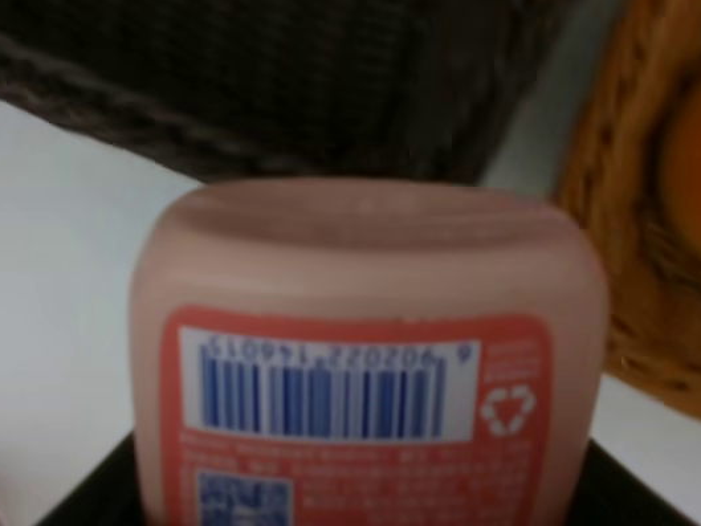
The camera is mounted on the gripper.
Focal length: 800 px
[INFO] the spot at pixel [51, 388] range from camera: 12.1 inches.
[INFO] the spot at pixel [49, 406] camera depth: 12.1 inches.
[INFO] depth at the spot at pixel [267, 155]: 10.2 inches.
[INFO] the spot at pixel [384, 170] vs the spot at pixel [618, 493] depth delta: 7.8 inches.
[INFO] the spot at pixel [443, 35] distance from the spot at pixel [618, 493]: 8.8 inches.
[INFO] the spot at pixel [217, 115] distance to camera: 12.0 inches.
